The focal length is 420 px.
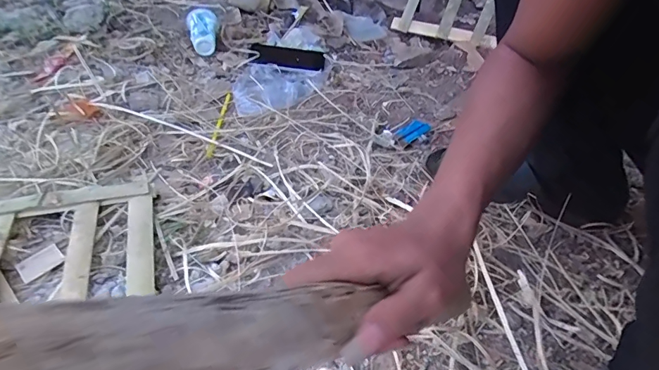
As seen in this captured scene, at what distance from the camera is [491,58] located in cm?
39.7

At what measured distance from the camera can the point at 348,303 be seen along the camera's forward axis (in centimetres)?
22.1

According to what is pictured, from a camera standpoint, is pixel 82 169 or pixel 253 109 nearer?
pixel 82 169

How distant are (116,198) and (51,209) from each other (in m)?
0.072

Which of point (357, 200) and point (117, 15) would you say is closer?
point (357, 200)

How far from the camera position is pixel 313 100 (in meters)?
0.800

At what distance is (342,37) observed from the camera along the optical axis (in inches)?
40.79

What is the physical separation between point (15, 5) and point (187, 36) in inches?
16.43

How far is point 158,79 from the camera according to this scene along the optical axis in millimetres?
800

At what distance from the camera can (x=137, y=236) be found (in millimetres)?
494

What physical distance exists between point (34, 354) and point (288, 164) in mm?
532

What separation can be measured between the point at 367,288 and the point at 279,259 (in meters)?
0.272

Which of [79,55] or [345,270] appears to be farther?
[79,55]

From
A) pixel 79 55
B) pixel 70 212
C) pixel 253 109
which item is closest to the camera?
pixel 70 212

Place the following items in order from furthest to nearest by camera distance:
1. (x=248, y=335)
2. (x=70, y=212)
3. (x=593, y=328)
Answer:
(x=70, y=212) > (x=593, y=328) > (x=248, y=335)

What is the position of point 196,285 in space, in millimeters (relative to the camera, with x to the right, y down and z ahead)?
(-148, 112, 468)

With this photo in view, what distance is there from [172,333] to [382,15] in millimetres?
1228

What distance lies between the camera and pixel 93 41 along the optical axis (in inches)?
34.83

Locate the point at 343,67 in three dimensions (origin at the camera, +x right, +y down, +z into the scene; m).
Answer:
(0.031, -0.253, 0.910)

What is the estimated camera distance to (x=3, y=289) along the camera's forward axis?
44.5 cm

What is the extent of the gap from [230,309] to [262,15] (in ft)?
3.302

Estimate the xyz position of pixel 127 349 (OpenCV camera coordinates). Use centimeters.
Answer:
(-5.9, 4.8, 12.4)

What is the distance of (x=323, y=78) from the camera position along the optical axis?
86.7cm
